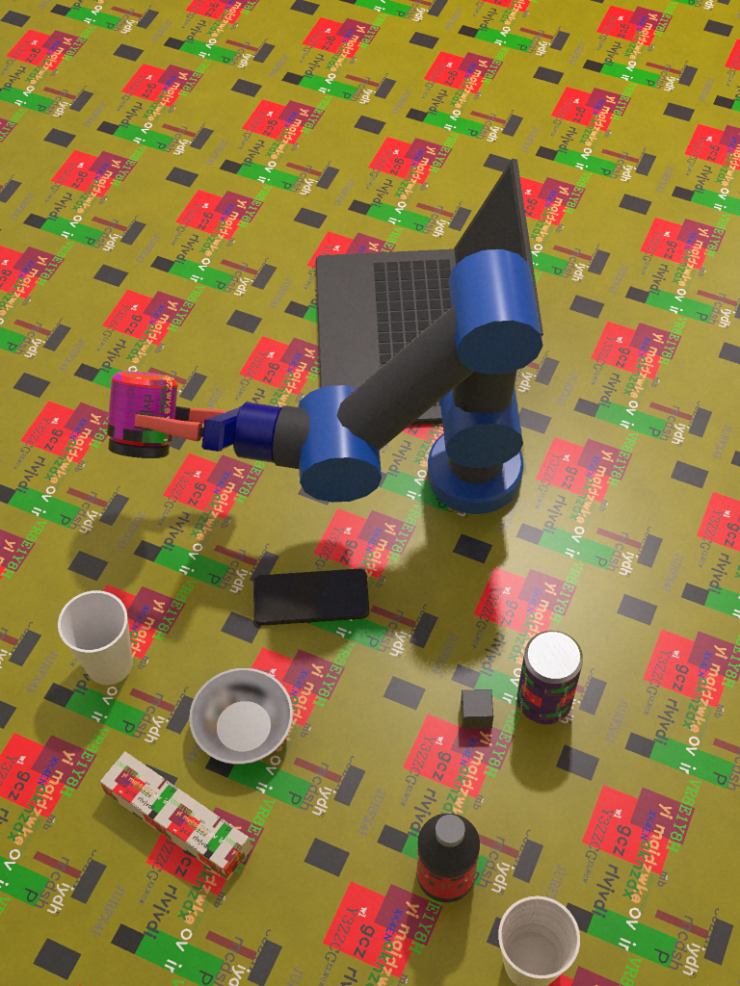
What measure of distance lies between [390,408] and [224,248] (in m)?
0.603

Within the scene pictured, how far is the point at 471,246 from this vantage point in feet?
6.477

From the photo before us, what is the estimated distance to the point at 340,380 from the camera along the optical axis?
75.10 inches

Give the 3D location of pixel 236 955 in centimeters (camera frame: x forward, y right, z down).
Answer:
(150.1, -14.4, 50.1)

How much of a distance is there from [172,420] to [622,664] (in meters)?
0.614

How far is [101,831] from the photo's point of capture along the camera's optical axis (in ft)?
5.178

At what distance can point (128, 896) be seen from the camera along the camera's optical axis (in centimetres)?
153.7

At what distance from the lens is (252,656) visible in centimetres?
169.5

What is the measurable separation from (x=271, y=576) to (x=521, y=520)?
33.2 cm

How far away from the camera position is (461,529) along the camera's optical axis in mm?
1789

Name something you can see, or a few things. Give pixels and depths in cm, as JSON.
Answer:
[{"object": "bowl", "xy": [241, 715], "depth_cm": 164.8}, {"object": "box", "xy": [176, 816], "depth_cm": 154.6}]

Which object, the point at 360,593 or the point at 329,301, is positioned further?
the point at 329,301

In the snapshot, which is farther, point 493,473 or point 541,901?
point 493,473

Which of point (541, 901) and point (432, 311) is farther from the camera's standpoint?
point (432, 311)

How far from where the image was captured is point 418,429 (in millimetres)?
1875

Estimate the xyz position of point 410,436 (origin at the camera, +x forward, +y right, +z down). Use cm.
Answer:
(186.9, 5.5, -7.6)

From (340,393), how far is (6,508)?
19.80 inches

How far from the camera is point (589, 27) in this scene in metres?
2.317
